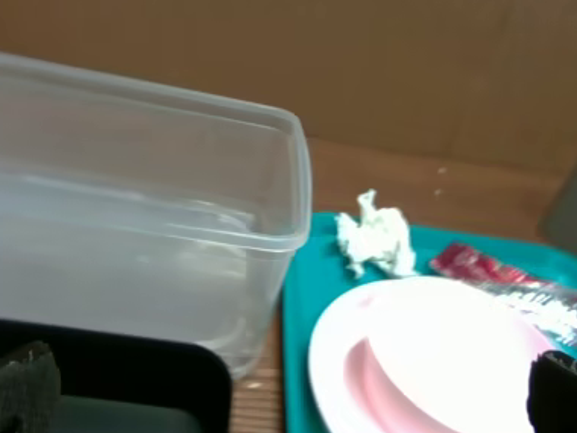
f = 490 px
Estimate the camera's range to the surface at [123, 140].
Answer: 39.6 cm.
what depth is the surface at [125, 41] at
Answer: 55.0 cm.
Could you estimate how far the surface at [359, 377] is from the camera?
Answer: 29.3 cm.
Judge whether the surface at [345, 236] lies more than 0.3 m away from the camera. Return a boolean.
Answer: True
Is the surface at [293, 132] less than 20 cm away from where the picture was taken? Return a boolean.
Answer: False
